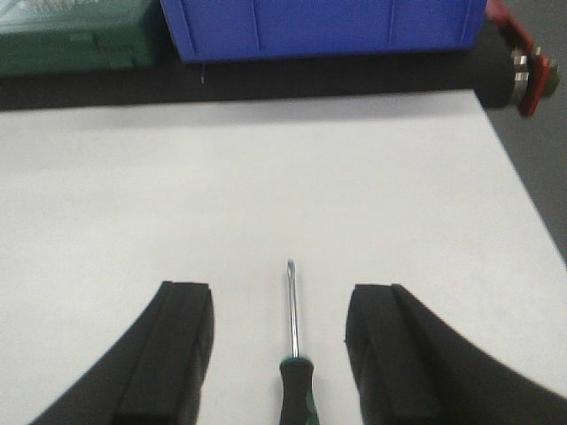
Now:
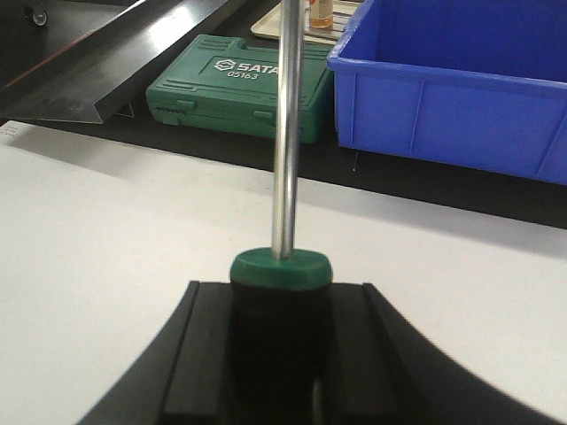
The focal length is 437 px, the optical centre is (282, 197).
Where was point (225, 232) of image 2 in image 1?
[56, 176]
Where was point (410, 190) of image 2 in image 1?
[270, 90]
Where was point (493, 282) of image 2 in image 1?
[369, 153]
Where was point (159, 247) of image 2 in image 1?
out of view
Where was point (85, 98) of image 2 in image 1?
out of view
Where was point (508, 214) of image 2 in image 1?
[373, 91]
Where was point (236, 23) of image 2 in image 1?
out of view
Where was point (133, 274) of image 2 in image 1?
out of view
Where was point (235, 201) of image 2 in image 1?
[67, 143]
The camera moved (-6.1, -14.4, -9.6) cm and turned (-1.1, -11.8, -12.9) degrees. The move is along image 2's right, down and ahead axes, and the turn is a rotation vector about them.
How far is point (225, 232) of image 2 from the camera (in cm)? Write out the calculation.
In image 1: (56, 176)
Lens distortion: small
Corrected for the turn = (56, 176) rotated by (1.1, 11.8, 12.9) degrees = (170, 133)
Parallax in y = 133 - 232 = -99 px
Pixels from centre = 133 - 197 = -64 px
Depth = (focal length * move down - pixels from centre * move ahead) / parallax = (437 * (-14.4) - (-64) * (-9.6)) / (-99) = (-6292.8 - 614.4) / (-99) = -6907.2 / (-99) = 69.8 cm
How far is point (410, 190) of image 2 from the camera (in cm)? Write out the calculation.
In image 1: (270, 90)
Lens distortion: small
Corrected for the turn = (270, 90) rotated by (1.1, 11.8, 12.9) degrees = (386, 89)
Parallax in y = 89 - 190 = -101 px
Pixels from centre = 89 - 197 = -108 px
Depth = (focal length * move down - pixels from centre * move ahead) / parallax = (437 * (-14.4) - (-108) * (-9.6)) / (-101) = (-6292.8 - 1036.8) / (-101) = -7329.6 / (-101) = 72.6 cm
